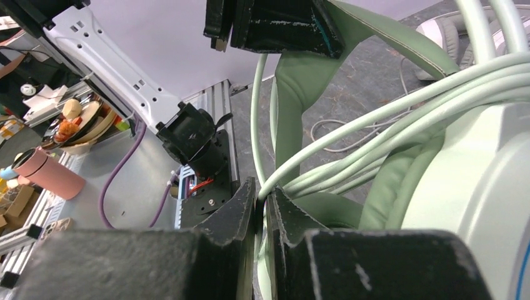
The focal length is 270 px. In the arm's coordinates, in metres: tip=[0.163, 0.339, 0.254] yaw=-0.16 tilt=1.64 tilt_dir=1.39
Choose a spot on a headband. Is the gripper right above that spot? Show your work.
Headband: at (294, 81)
Going straight down, the gripper lands at: (336, 299)
Offset right in the picture ≈ 0.024 m (measured parallel to the ground, though from here the point appears left of the landing spot)
Offset up in the picture ≈ 0.096 m
Picture right, in the arm's axes = (cos(yaw), sin(yaw)) = (cos(-0.16), sin(-0.16)) = (0.987, -0.159)
Picture up, in the arm's axes = (-sin(yaw), cos(yaw)) = (0.159, 0.987)
Move = offset right * picture right + offset up * picture up = 0.024 * (0.987, -0.159) + 0.096 * (0.159, 0.987) = (0.039, 0.091) m
Target = tip + move = (0.163, 0.339) + (0.039, 0.091) = (0.202, 0.430) m
Length of the move = sqrt(0.039^2 + 0.091^2) = 0.099 m
Lined up (within 0.02 m)? 0.099 >= 0.02, so no
